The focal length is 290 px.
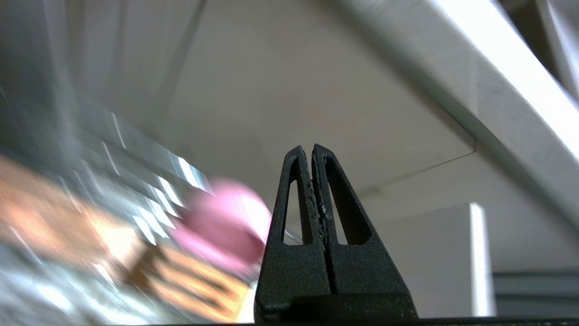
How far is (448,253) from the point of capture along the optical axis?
0.719 ft

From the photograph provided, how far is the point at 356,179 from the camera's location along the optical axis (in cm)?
42.9

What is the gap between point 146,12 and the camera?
29.6cm

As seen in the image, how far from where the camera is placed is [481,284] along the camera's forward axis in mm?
195

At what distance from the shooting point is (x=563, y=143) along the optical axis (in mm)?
267

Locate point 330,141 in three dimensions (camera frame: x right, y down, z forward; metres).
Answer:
(0.052, -0.033, 0.380)

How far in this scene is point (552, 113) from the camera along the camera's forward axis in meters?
0.254

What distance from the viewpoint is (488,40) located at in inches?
8.65

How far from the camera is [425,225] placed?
251mm
